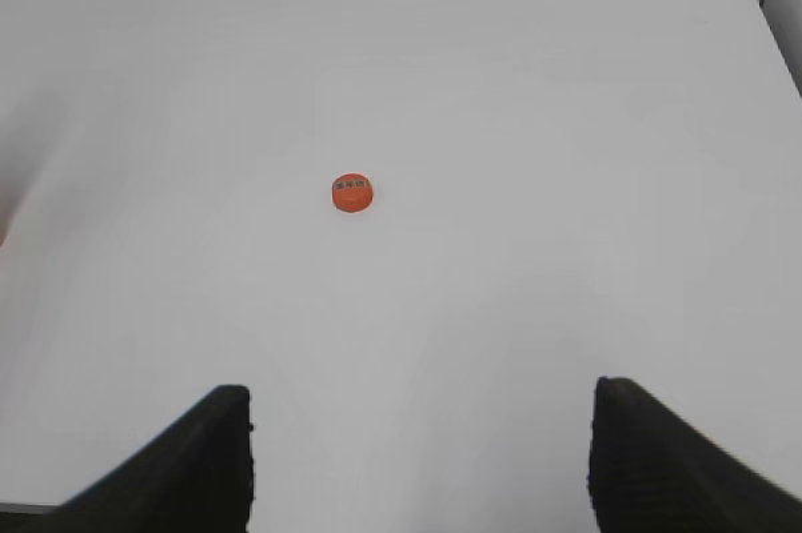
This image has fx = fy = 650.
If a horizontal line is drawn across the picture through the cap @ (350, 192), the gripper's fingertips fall below it.
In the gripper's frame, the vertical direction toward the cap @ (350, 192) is down.
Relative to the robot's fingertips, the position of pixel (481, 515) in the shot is lower.
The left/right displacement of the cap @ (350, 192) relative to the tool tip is 2 inches left.
